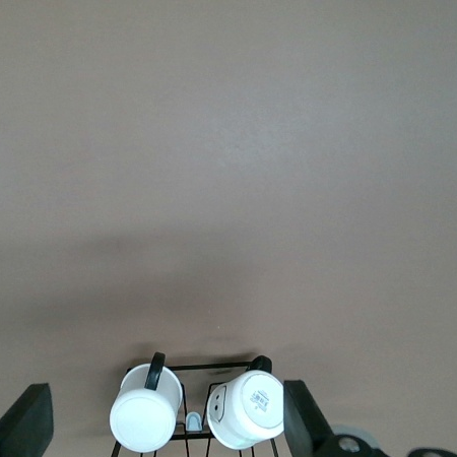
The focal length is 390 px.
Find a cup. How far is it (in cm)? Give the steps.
Location: (149, 396)
Edges: (131, 450), (163, 366)
Size in the image = √((163 - 131)² + (450 - 366)²) = 90 px
Actual size ≈ 11.3 cm
Distance = focal length · actual size / size in the image = 390 · 11.3 / 90 = 49.0 cm
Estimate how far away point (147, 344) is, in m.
0.640
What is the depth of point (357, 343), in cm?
63.2
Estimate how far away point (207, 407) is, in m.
0.585
